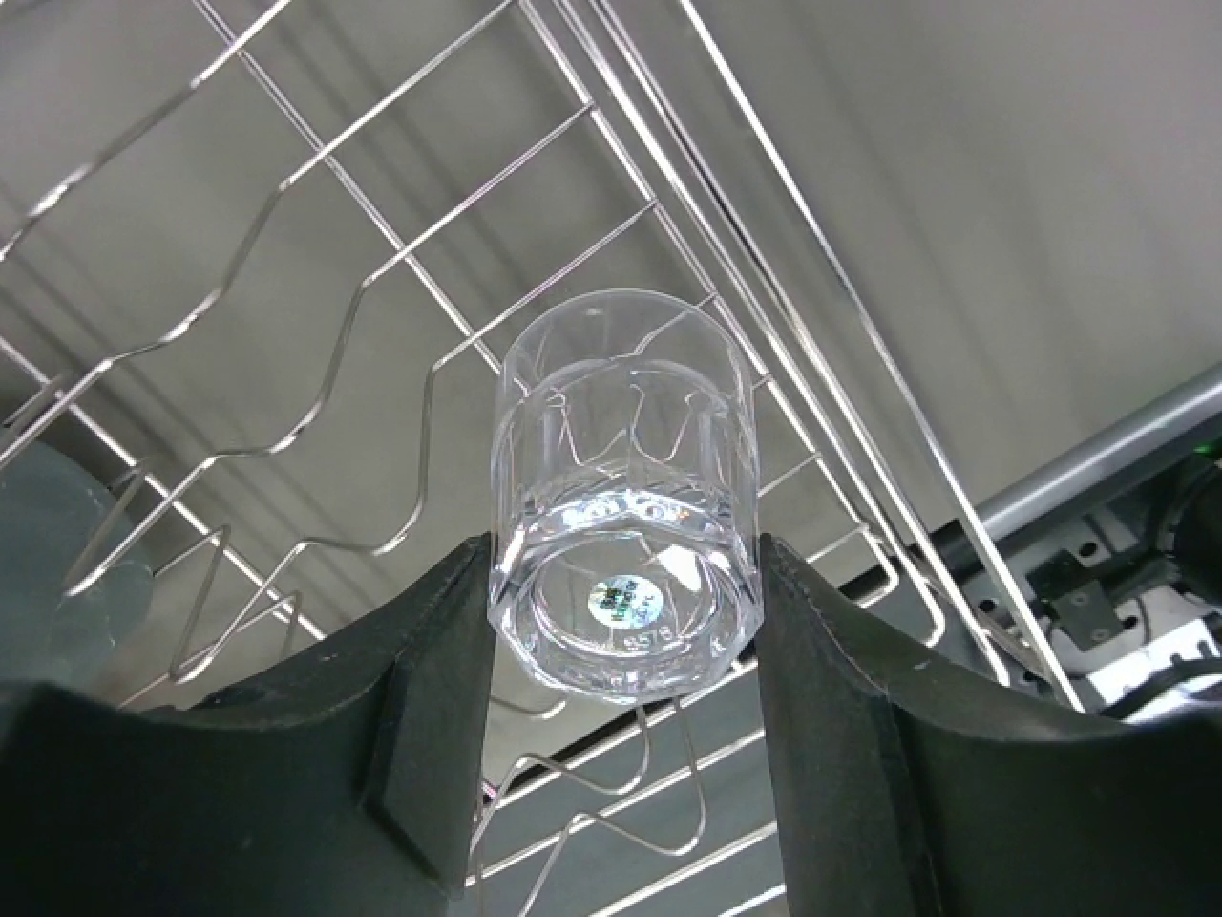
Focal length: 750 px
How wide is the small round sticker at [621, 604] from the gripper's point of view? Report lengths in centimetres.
~1.3 centimeters

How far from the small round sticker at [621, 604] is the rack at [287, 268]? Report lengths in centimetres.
~16.1 centimeters

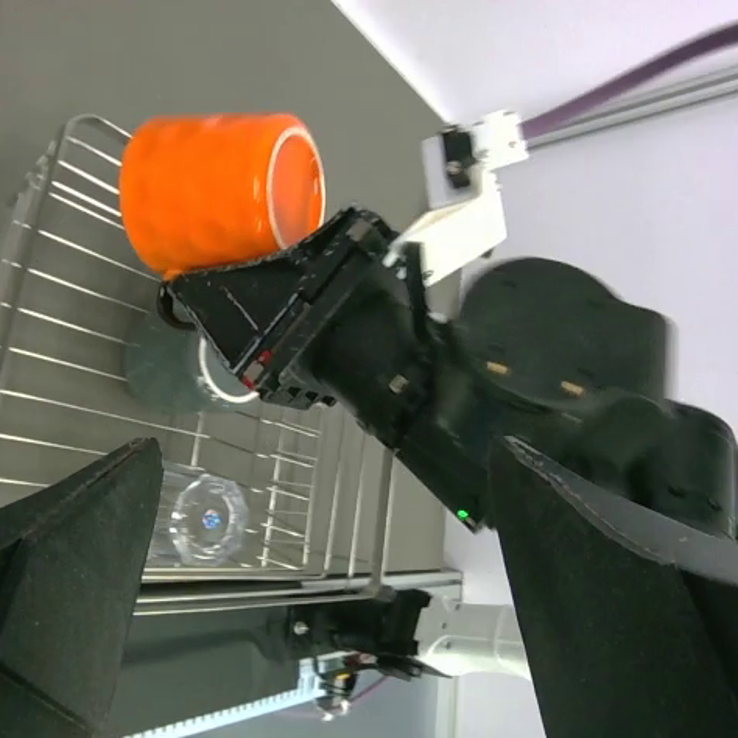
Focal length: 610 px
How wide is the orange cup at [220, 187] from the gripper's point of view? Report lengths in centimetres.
~10.9 centimeters

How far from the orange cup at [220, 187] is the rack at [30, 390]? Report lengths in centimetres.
~24.8 centimeters

